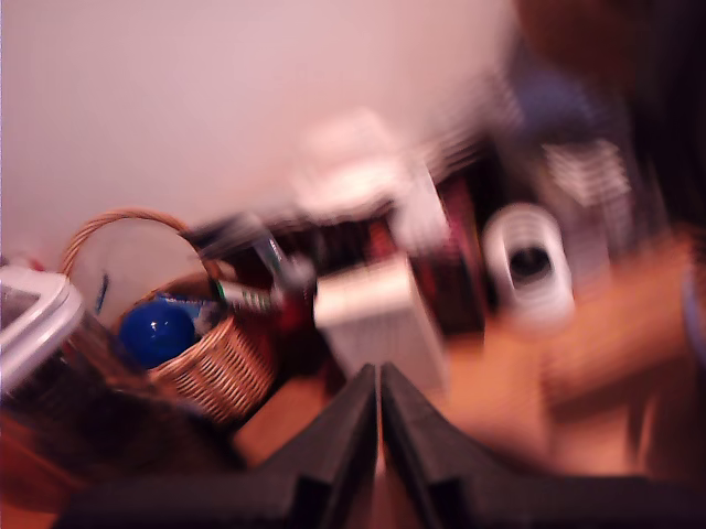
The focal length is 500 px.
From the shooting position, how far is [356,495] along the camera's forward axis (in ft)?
0.316

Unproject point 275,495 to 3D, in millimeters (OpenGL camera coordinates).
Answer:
(-9, -26, -56)

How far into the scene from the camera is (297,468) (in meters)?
0.081

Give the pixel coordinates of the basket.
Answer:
(215,365)

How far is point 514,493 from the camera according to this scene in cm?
5.5

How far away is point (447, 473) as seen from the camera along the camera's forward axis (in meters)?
0.078

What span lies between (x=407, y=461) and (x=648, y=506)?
44mm

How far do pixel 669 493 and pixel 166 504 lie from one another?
5.5 cm

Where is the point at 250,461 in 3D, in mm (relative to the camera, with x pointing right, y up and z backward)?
(-102, -193, -485)

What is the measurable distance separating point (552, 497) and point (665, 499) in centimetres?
1.2

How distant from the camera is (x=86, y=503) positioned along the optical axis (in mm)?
56

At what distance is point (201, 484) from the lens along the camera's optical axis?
58mm

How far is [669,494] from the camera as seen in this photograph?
0.054 metres

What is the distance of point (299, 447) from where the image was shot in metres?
0.088

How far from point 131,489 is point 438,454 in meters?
0.048

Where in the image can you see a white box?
(370,320)
